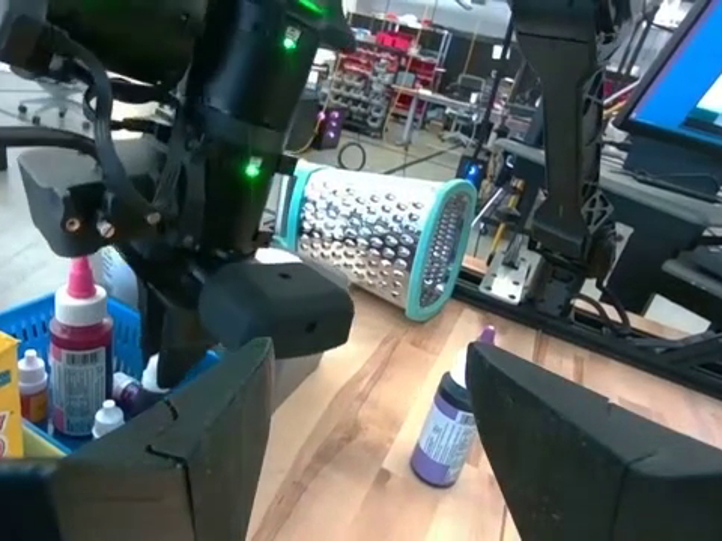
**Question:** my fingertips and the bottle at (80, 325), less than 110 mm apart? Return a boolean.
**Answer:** False

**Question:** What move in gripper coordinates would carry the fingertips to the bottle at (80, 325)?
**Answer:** Left 150 mm, down 65 mm, forward 150 mm

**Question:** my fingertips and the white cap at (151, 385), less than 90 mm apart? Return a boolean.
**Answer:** False

